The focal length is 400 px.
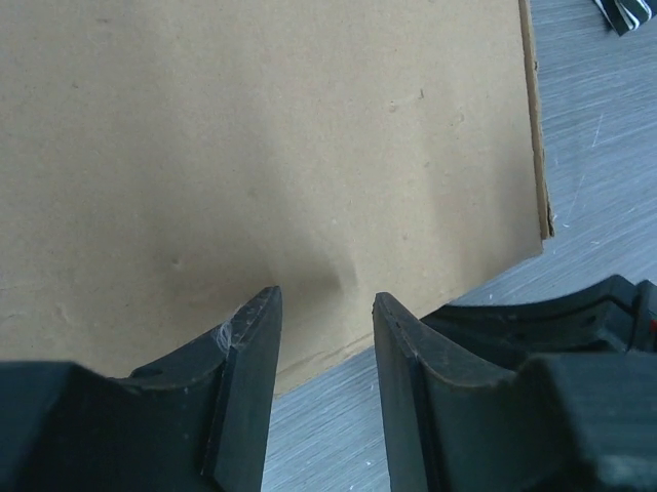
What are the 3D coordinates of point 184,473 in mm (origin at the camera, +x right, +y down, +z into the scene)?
(-22, 35, 62)

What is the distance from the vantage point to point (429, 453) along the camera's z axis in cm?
6.8

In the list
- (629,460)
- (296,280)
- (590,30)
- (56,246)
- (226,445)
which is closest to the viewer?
(629,460)

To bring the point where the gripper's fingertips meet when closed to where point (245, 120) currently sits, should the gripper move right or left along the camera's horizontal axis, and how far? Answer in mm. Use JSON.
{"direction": "left", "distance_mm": 29}

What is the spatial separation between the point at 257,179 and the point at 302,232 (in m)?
0.029

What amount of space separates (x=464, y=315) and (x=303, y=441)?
0.389ft

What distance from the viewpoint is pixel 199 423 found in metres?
0.060

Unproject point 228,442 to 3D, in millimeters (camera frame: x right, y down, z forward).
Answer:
(-19, 37, 76)

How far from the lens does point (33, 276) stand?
141 mm

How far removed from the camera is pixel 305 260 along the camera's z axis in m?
0.173

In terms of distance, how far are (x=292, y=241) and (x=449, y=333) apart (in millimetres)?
98

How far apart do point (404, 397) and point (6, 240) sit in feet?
0.458

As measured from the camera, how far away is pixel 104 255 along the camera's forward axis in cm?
15.0

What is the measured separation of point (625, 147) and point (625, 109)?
31 millimetres

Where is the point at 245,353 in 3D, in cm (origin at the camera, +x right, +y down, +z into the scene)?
(-1.9, 2.4, 9.0)

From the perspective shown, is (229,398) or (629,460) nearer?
(629,460)

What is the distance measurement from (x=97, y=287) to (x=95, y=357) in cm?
2.8

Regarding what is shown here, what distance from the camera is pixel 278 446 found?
0.226 meters

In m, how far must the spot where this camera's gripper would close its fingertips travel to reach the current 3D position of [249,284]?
0.042

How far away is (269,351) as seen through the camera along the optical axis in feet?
0.404

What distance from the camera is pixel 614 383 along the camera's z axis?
3.3 cm

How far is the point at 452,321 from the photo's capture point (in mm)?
209

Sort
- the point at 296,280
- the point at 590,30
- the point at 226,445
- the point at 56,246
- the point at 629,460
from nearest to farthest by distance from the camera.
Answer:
the point at 629,460 < the point at 226,445 < the point at 56,246 < the point at 296,280 < the point at 590,30

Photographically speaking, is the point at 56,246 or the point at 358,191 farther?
the point at 358,191

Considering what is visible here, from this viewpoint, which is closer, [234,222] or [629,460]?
[629,460]

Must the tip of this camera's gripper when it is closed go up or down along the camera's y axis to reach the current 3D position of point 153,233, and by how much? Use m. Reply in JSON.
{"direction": "up", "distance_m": 0.023}

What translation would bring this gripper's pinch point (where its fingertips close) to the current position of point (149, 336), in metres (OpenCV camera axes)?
(-0.070, 0.019, 0.011)
